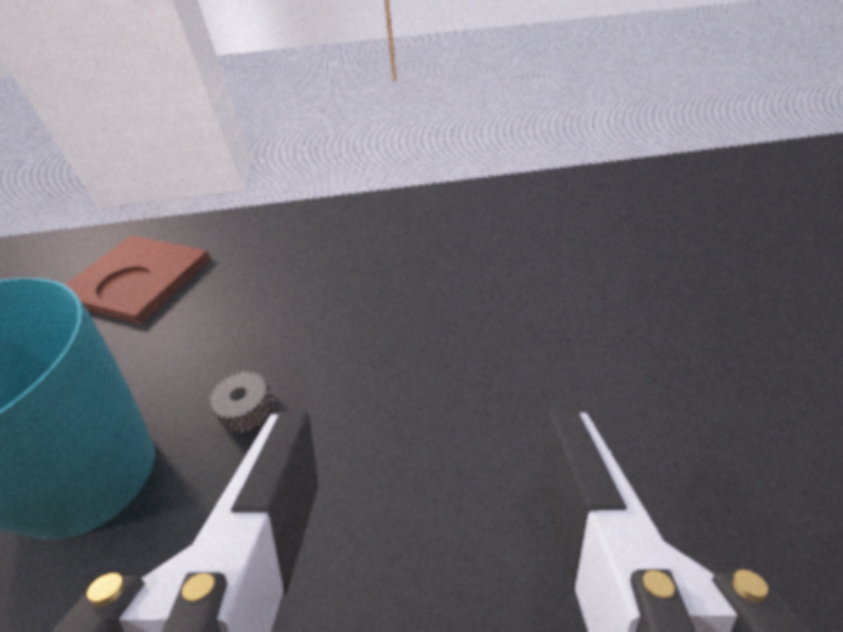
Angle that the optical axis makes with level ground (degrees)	45°
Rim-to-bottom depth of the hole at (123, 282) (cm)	0.4 cm
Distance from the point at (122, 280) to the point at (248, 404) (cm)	19.1 cm
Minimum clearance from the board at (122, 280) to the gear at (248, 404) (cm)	10.9 cm
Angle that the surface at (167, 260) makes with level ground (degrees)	0°
